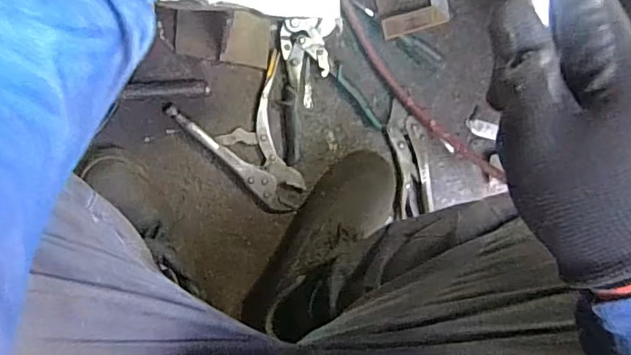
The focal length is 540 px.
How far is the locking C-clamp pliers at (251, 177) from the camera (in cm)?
73.8
